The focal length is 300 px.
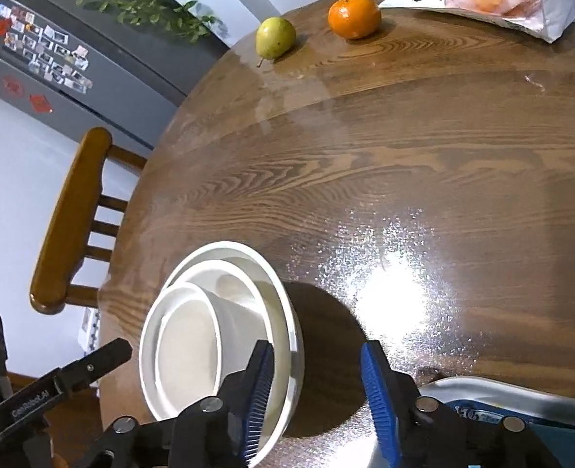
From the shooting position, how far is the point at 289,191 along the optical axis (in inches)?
9.89

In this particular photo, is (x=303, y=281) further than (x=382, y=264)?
Yes

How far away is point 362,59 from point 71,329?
1902 millimetres

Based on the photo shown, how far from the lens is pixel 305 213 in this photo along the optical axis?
0.755ft

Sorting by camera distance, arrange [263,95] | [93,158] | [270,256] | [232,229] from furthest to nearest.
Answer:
[93,158] > [263,95] > [232,229] > [270,256]

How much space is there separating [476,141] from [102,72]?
1.30 m

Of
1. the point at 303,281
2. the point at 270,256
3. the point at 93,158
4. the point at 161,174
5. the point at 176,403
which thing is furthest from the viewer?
the point at 93,158

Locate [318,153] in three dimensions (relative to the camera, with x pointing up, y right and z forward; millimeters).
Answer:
(70, 25, 249)

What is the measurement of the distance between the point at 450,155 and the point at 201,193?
26.7 centimetres

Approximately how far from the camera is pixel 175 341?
0.579 feet

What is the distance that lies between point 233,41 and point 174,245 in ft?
4.26

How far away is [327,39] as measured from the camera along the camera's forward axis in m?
0.33

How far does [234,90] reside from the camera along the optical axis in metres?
0.42

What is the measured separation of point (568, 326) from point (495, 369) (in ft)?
0.16

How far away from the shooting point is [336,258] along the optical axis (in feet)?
0.65

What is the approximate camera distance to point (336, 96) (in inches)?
10.58

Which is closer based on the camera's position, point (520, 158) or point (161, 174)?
point (520, 158)

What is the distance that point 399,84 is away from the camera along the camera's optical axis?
22.8cm

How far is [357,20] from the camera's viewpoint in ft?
0.85

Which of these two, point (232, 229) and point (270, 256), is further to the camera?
point (232, 229)

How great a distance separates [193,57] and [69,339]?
5.421 feet

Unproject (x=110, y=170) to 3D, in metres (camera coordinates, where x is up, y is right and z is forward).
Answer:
(0.434, -1.129, 1.637)

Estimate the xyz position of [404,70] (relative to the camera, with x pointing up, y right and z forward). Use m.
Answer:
(0.155, 0.102, 0.232)
